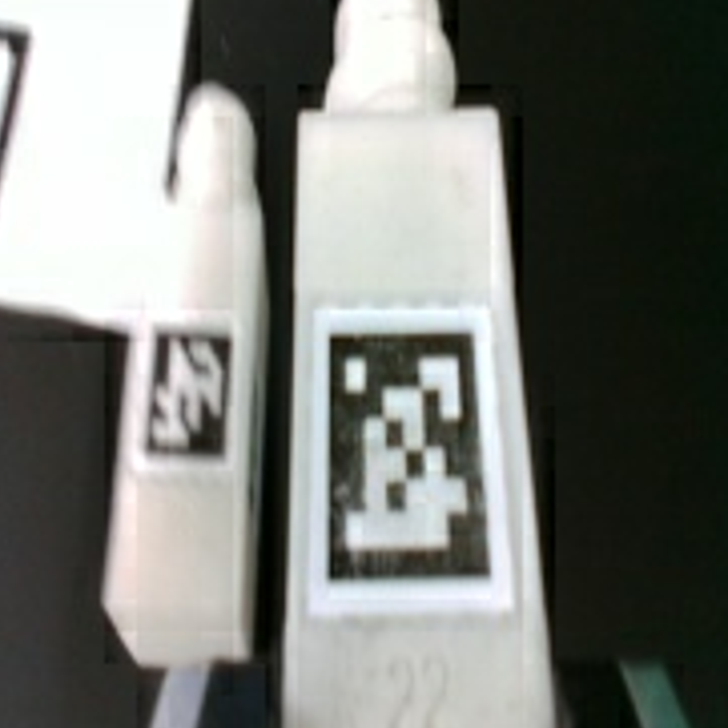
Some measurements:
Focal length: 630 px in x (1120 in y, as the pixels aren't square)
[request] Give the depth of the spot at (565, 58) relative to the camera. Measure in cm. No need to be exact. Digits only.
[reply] 24
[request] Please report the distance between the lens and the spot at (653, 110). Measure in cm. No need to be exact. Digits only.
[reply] 23
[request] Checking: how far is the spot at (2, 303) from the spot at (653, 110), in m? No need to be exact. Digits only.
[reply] 0.22
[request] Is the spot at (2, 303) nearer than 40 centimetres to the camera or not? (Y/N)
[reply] Y
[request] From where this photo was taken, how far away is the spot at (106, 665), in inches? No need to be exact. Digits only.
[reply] 7
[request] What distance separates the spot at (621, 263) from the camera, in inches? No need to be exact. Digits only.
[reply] 8
